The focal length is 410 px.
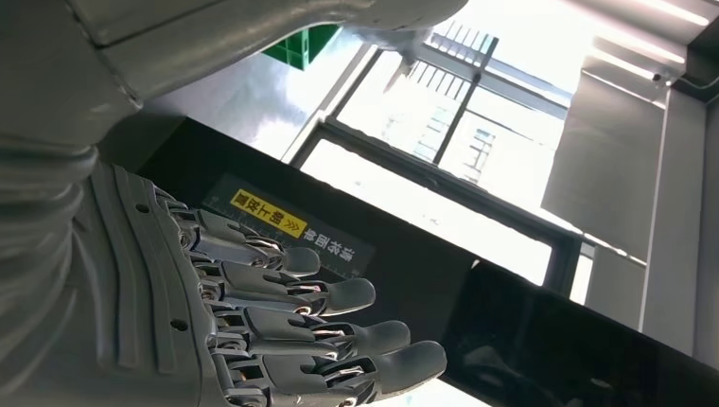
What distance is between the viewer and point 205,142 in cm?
47.9

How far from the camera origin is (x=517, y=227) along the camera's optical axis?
2654 mm

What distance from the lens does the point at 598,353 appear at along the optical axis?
1.322ft

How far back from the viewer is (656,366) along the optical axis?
1.303ft

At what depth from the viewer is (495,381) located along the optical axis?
0.39 metres

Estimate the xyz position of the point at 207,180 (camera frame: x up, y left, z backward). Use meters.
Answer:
(0.026, 0.171, -0.459)

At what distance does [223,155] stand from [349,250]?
0.18 metres

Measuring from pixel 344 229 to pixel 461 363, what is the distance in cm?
18.0

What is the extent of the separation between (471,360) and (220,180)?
0.33 metres

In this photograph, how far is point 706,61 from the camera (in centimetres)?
270.8

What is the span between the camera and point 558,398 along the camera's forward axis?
385 millimetres

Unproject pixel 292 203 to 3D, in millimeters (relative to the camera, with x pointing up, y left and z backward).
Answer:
(0, 75, -458)

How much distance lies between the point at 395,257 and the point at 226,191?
0.20 metres

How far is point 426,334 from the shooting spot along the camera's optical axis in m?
0.41

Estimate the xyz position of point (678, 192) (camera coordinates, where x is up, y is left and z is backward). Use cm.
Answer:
(6.5, -192.3, -243.2)

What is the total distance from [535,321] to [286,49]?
0.45 metres

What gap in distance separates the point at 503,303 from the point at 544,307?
1.67 inches

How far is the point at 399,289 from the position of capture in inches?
16.80
